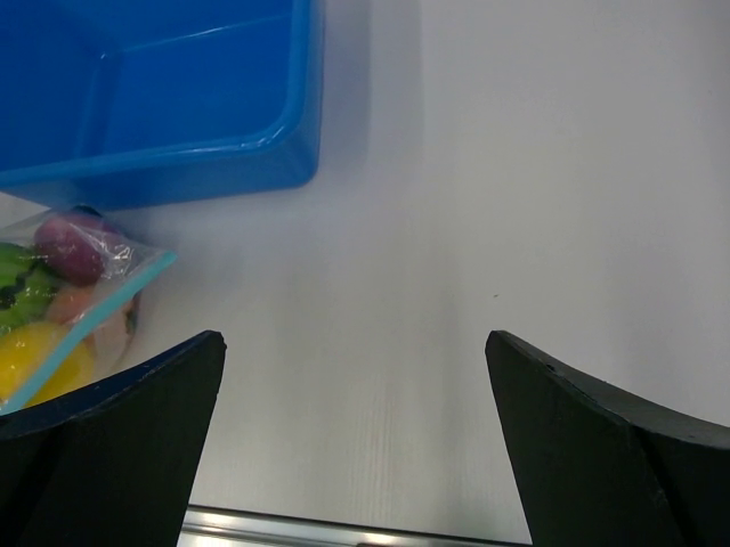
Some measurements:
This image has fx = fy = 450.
Input: To set a sponge in the same half of the image as the part of the bag at column 74, row 274, should the robot put it in the left or right half?
Output: left
Input: Suppose the image is mirrored across its vertical midline. Is the bag at column 74, row 274 then right or left of centre?
Output: right
